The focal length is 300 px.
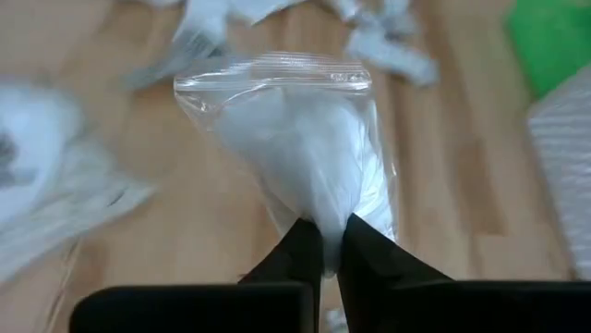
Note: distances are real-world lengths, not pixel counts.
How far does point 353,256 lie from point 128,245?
11.8 cm

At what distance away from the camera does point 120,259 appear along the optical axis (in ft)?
0.454

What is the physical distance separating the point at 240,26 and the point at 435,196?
0.190 metres

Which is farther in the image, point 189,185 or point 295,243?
point 189,185

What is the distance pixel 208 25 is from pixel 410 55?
17.1cm

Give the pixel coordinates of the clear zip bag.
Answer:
(295,139)

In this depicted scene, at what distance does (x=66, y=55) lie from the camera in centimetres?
17.3

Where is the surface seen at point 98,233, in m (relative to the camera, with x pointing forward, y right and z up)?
(0.140, -0.097, -0.032)

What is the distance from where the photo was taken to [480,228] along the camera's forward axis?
8.20 inches

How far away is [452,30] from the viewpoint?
0.308m

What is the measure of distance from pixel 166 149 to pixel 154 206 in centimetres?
3.4

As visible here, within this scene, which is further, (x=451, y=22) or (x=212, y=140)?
(x=451, y=22)

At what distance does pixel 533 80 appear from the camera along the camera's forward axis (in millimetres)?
298

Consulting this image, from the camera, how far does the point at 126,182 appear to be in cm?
15.2

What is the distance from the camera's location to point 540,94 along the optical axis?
289 millimetres

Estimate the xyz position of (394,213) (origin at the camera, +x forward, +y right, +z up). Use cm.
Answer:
(19.3, 6.0, -3.0)

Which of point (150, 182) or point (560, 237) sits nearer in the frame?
point (150, 182)

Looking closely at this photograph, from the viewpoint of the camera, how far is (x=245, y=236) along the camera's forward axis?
0.523 ft
